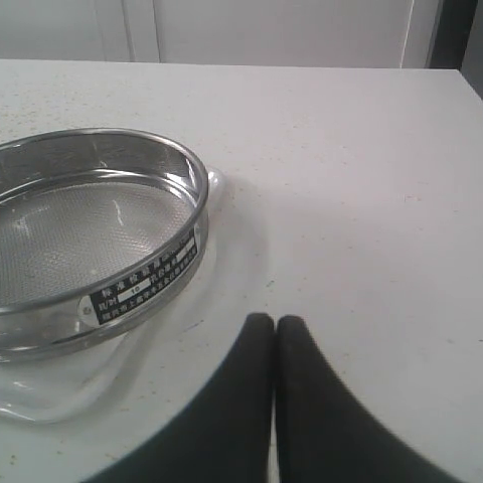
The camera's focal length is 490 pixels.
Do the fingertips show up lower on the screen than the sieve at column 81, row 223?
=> Yes.
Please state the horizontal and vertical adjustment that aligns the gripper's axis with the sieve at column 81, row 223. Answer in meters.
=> Left: 0.151 m; down: 0.070 m.
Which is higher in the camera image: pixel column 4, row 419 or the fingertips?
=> The fingertips.
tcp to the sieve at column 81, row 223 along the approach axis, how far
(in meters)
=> 0.270 m.
